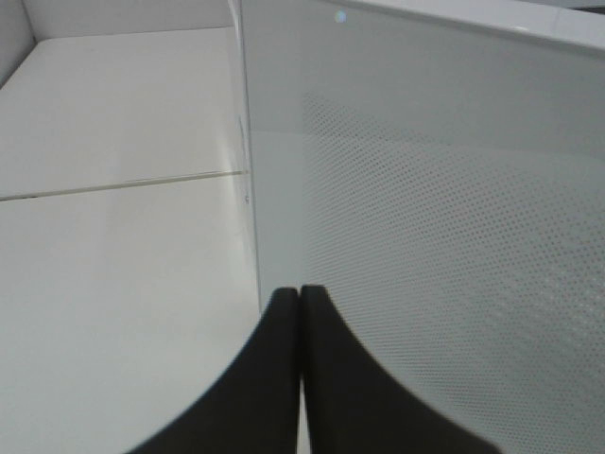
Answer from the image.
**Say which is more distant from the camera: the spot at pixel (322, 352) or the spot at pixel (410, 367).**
spot at pixel (410, 367)

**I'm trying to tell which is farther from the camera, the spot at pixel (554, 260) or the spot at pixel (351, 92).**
spot at pixel (351, 92)

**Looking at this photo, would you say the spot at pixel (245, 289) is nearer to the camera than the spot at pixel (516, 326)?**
no

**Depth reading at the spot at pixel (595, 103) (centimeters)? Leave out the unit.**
13.5

